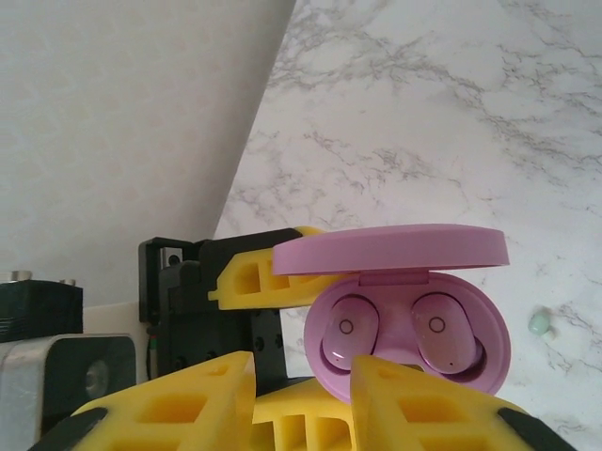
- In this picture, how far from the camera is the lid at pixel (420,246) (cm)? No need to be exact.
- Maybe 8 cm.
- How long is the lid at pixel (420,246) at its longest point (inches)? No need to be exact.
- Probably 2 in.
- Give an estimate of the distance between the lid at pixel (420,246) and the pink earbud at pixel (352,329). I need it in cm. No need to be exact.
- Roughly 4 cm in a straight line.
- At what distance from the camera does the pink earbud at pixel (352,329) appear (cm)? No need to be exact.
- Roughly 11 cm from the viewpoint.
